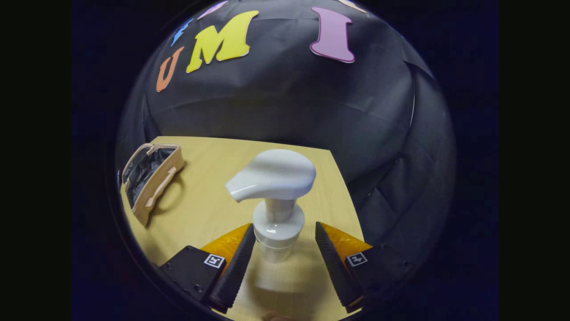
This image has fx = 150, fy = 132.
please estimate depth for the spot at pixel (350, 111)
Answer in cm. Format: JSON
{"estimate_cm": 44.4}
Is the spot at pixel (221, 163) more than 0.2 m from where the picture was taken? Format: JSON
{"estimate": true}
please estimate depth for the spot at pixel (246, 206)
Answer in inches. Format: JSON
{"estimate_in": 11.1}
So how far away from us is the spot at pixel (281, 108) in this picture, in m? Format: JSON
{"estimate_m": 0.457}
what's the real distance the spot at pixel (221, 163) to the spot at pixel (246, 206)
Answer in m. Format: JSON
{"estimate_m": 0.198}
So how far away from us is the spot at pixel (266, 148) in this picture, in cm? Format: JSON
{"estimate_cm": 50.1}
